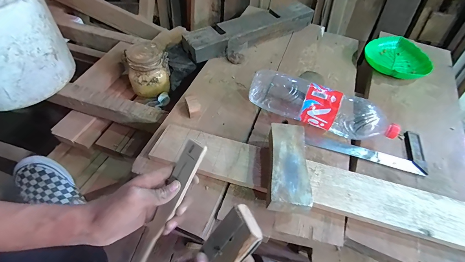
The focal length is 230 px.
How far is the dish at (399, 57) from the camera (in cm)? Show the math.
Opposite edges: (365, 46), (433, 69)
Real size ~ 21.8 cm
Size in pixels = sqrt((433 - 365)**2 + (69 - 46)**2) = 72 px
Distance from the camera = focal length * real size / size in pixels = 230 * 21.8 / 72 = 69.6 cm
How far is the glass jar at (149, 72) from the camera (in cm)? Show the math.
Opposite edges: (147, 40), (147, 98)
Real size ~ 16.6 cm
Size in pixels = 98 - 40 = 58 px
Distance from the camera = focal length * real size / size in pixels = 230 * 16.6 / 58 = 65.8 cm
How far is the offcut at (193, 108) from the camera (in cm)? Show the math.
Opposite edges: (189, 95), (194, 117)
Real size ~ 5.1 cm
Size in pixels = sqrt((194 - 189)**2 + (117 - 95)**2) = 23 px
Distance from the camera = focal length * real size / size in pixels = 230 * 5.1 / 23 = 51.0 cm
